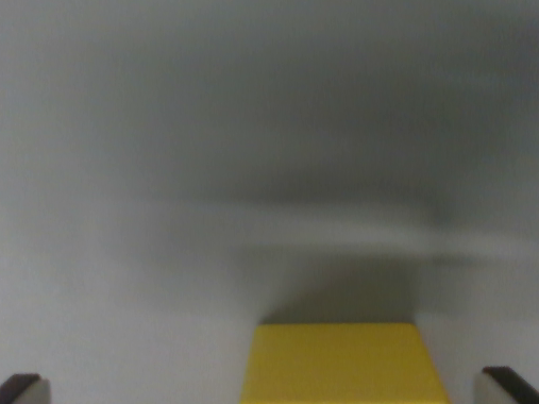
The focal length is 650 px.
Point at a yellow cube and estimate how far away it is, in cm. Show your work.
Pixel: (322, 364)
Opposite edges: (248, 364), (432, 364)
Size in the image = 432 - 248 = 184 px
Physical size ≈ 4.3 cm
Distance from the camera = focal length * physical size / size in the image = 650 * 4.3 / 184 = 15.2 cm
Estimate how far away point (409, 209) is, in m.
0.172
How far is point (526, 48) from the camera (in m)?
0.165
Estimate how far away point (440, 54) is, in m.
0.166
